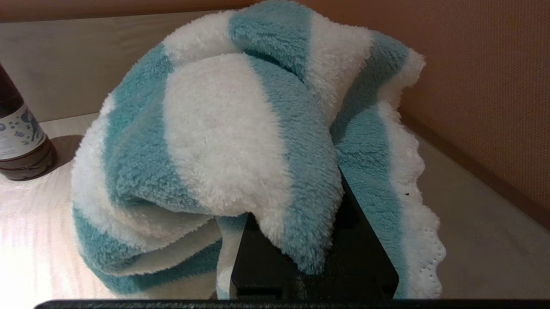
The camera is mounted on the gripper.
> How far from the camera would you say point (491, 224) is?
7.5 inches
> i need the depth for point (28, 242)
11.6 inches
> In terms of distance to the camera, which is greater: point (417, 44) or point (80, 114)?
Point (80, 114)
> Would point (447, 207) be more than 6 inches from the camera in this shot?
Yes
> Is point (70, 43) farther from the camera than point (429, 62), or is it the other way around?
Point (70, 43)
